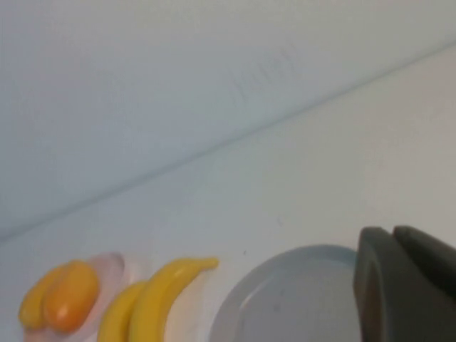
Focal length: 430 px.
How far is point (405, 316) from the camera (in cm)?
7.3
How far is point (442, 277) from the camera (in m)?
0.092
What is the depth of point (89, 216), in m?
0.956
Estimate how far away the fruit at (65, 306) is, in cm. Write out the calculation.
Real span ~ 10.8 cm
Endpoints: (51, 328), (91, 267)
Apparent span = sqrt((91 - 51)**2 + (328 - 267)**2) = 73 px
Distance from the camera = focal length * real span / apparent span = 430 * 10.8 / 73 = 63.6 cm
